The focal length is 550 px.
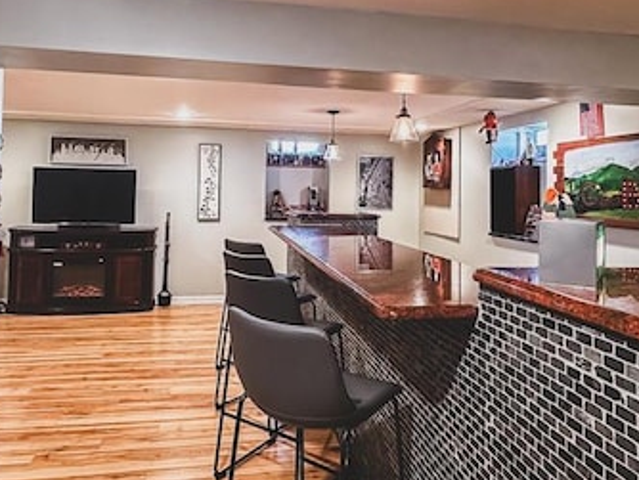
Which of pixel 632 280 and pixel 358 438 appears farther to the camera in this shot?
pixel 358 438

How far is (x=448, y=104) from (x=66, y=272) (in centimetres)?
463

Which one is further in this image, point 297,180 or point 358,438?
point 297,180

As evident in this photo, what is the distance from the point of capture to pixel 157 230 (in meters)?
6.80

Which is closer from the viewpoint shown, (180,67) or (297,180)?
(180,67)

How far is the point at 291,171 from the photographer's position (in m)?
7.21

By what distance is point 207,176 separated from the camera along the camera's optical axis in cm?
694

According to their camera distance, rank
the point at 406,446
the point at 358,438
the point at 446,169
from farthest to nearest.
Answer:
the point at 446,169, the point at 358,438, the point at 406,446

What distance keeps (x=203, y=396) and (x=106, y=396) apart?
679 millimetres

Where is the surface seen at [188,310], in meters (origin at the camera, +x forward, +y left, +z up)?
(6.71, 1.58, -0.82)

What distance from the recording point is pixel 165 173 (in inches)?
269

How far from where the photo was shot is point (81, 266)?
6359 mm

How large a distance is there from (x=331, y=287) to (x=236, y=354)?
160 cm

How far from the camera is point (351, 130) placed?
280 inches

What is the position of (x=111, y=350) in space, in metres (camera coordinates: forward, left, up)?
(5.01, 1.86, -0.97)

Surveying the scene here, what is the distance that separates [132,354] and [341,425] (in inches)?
140

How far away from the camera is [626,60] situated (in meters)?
2.71

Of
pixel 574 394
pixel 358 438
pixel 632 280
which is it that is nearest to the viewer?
pixel 574 394

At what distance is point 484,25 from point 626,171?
5.91ft

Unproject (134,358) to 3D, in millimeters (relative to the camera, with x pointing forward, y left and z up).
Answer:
(4811, 1585, -989)

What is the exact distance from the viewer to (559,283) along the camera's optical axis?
1402mm

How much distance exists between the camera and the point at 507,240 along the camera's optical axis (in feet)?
16.8

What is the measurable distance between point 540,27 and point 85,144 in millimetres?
5631
